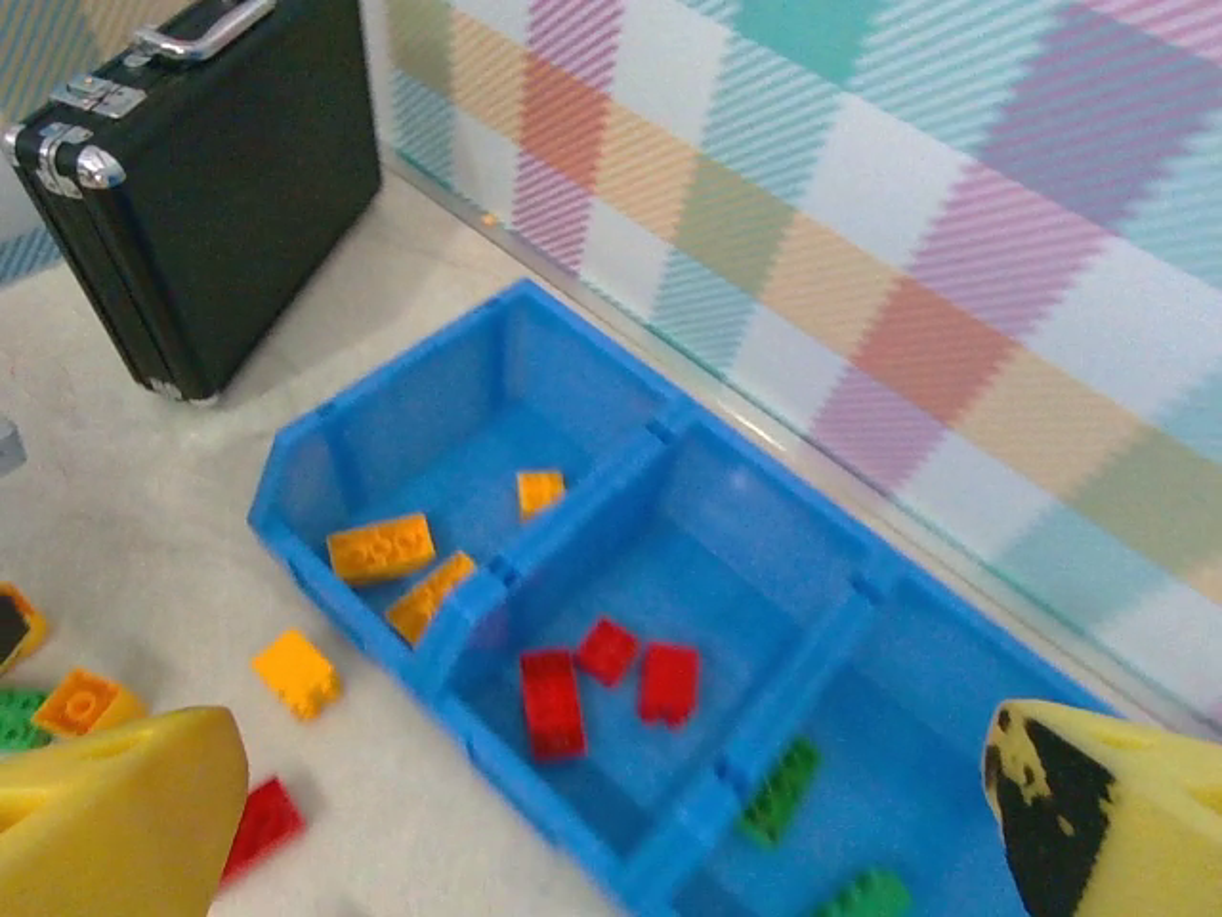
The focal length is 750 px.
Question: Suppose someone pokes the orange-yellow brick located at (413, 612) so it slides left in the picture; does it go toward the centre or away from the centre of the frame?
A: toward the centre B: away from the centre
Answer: B

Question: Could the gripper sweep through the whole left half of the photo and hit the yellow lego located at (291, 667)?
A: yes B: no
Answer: A

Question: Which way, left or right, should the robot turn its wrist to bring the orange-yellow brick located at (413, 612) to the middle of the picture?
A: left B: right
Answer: A

